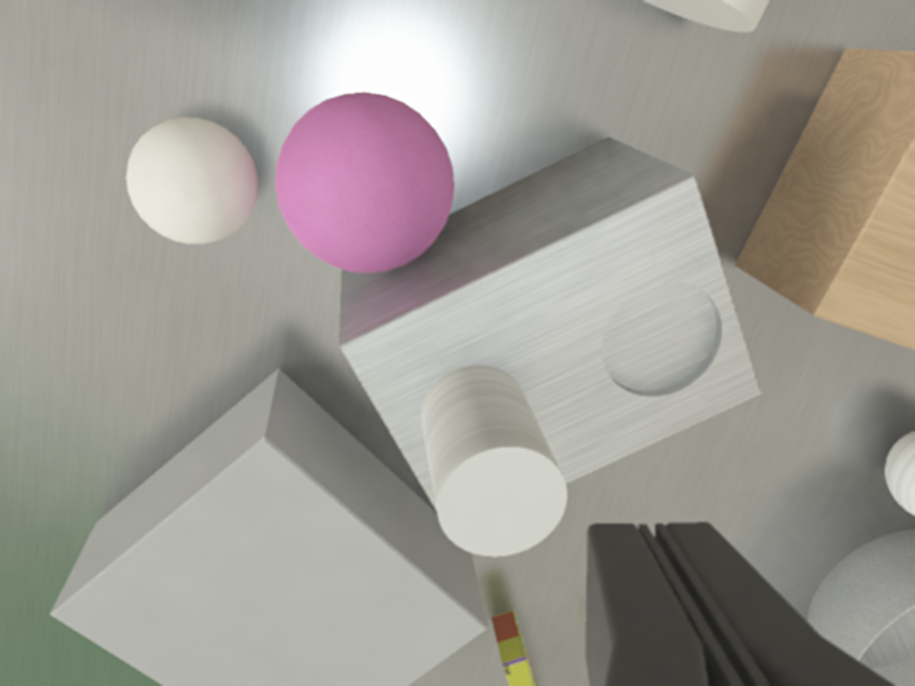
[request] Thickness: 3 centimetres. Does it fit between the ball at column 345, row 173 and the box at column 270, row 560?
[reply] yes
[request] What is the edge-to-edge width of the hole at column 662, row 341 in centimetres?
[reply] 4 centimetres
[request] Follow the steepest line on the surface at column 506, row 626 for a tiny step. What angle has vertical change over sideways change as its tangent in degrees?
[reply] 90 deg
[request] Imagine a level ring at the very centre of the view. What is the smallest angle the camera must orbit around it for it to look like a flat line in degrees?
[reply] 65 deg
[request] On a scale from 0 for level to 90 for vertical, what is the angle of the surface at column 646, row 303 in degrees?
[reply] 0 deg
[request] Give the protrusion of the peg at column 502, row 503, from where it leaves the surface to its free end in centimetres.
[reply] 5 centimetres
